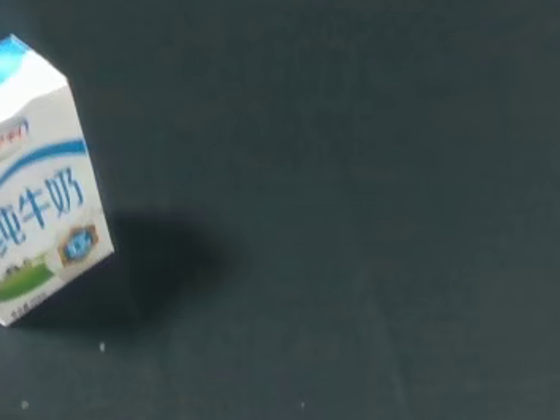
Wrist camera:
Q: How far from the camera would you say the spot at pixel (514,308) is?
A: 464 mm
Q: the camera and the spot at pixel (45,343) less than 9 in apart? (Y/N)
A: N
